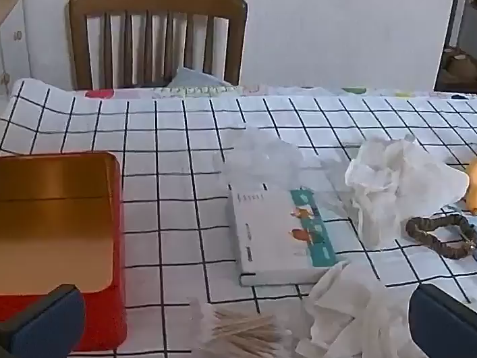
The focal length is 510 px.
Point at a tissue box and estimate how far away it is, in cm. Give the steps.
Pixel: (285, 246)
Endpoints: (236, 240), (327, 230)
Span in pixels = √((327 − 236)² + (240 − 230)²) = 92 px
Actual span ≈ 8.6 cm
Distance from the camera = focal length × actual span ÷ span in pixels = 510 × 8.6 ÷ 92 = 47.7 cm
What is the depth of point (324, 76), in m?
1.552
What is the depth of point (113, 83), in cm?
133.8
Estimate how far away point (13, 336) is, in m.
0.097
